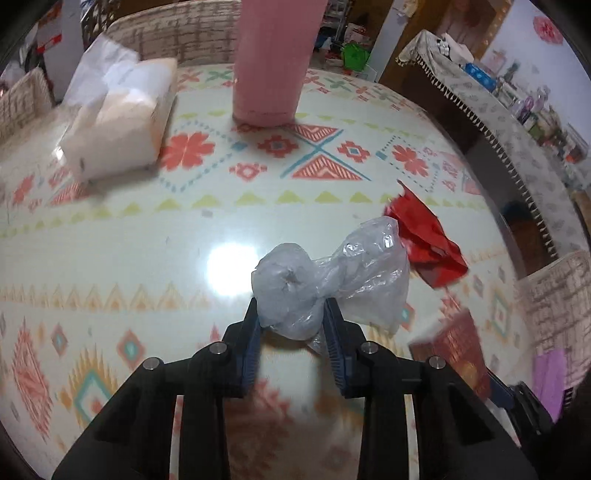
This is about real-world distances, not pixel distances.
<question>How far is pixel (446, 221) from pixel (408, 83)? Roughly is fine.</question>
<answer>56 inches</answer>
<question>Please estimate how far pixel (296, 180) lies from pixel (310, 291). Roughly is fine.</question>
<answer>4 inches</answer>
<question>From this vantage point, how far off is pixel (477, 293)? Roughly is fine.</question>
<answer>7 inches</answer>
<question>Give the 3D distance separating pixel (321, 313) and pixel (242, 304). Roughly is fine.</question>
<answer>2 inches</answer>
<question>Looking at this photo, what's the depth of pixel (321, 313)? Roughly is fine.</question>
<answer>4 inches</answer>
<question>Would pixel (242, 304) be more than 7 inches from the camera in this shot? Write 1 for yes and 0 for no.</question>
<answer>0</answer>
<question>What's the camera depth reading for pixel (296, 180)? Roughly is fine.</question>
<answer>7 inches</answer>
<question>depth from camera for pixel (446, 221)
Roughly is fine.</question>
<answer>8 inches</answer>
